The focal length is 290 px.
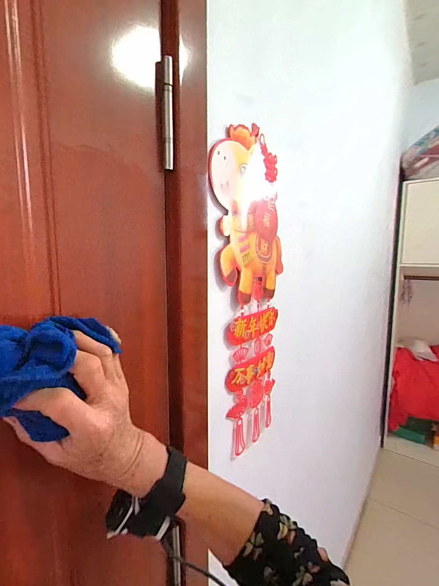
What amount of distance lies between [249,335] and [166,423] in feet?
0.730

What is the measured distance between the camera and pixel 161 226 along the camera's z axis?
0.380m

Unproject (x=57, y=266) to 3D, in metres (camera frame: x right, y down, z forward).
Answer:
(-0.155, -0.025, 0.276)

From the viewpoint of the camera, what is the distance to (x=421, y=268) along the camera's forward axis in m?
2.345

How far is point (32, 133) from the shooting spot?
253 millimetres

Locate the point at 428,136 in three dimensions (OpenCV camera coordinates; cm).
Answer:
(136.7, -101.8, 192.5)

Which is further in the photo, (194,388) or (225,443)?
(225,443)

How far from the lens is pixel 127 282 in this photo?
1.125 feet

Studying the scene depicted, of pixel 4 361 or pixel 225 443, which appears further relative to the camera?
pixel 225 443

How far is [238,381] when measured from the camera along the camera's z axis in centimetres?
53.9

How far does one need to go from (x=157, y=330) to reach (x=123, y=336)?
5.0 centimetres

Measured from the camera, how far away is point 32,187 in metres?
0.256

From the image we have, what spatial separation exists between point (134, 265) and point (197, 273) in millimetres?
99

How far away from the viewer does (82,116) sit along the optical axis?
287mm

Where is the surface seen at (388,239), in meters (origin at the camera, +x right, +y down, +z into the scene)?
(1.170, -0.367, 2.031)

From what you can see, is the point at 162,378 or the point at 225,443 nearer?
the point at 162,378

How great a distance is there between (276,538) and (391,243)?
7.047 ft

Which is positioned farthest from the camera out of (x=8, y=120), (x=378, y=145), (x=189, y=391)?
(x=378, y=145)

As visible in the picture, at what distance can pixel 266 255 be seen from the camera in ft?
1.944

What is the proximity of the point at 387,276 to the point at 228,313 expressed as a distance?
6.881 feet

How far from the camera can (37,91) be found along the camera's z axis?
9.98 inches

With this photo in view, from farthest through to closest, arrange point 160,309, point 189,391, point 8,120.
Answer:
point 189,391, point 160,309, point 8,120

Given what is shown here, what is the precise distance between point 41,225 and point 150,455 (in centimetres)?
24.9
